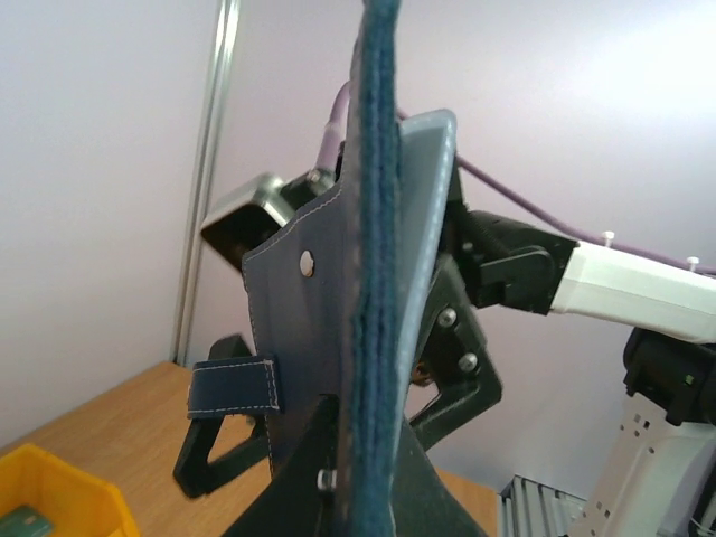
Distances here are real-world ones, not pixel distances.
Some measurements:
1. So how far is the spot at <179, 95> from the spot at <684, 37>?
777 mm
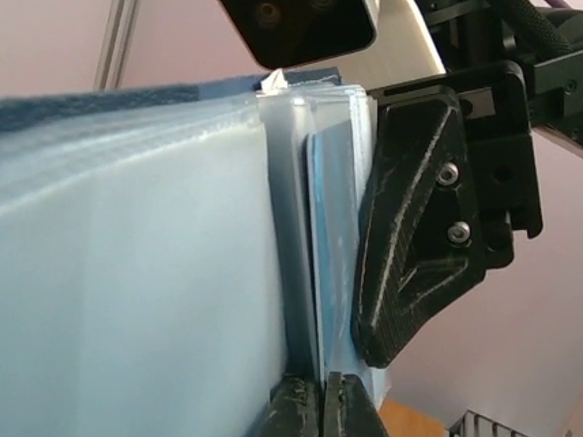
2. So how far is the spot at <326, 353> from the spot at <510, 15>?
193 mm
